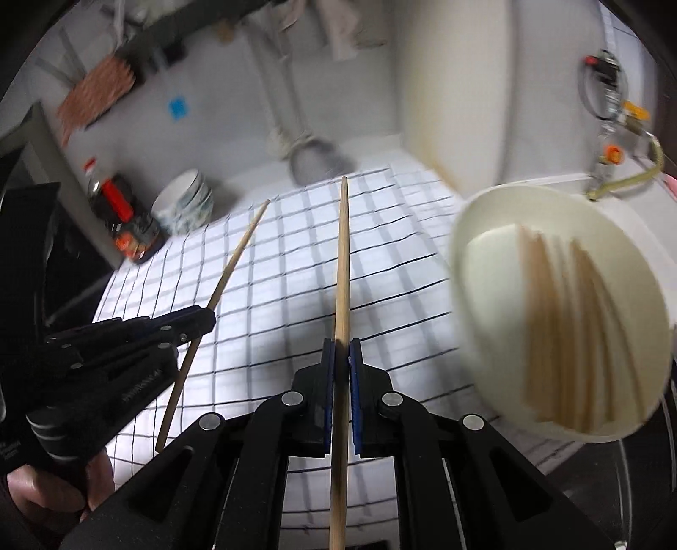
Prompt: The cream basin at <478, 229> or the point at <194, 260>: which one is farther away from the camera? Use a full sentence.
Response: Between the cream basin at <478, 229> and the point at <194, 260>, the greater distance from the camera belongs to the point at <194, 260>.

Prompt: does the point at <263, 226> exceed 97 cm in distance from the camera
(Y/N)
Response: N

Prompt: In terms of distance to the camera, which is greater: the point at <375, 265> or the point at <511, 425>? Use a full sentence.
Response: Checking the point at <375, 265> against the point at <511, 425>, the farther from the camera turns out to be the point at <375, 265>.

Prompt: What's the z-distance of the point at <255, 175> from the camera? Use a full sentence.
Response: From where the picture was taken, the point at <255, 175> is about 48.5 cm away.

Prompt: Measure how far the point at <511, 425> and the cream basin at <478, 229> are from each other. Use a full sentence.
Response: Going straight from the point at <511, 425> to the cream basin at <478, 229> covers 21.3 cm.

